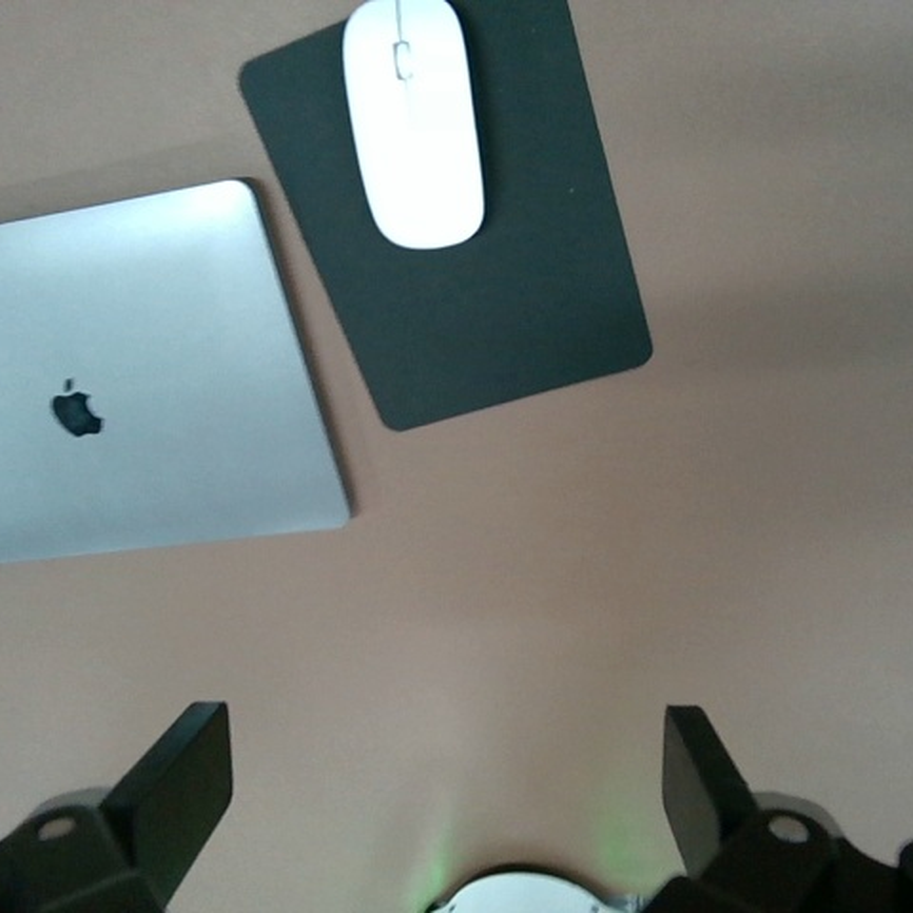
Operator: For alignment with the laptop, would you move the gripper left or right? Reply in plain English.
Robot: To reach the laptop, the hand has to go left.
Operator: The white mouse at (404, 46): lateral and vertical shift needed to align the TCP in centimeters? Reply in plain English.
Robot: Aiming the tool tip at the white mouse without moving forward requires 3.0 cm left and 23.7 cm up.
Operator: How far forward along the tool axis does the white mouse sit relative to the gripper's fingertips in centimeters? Reply in plain English.
Robot: The along-axis distance from the fingertips to the white mouse works out to 19.1 cm.
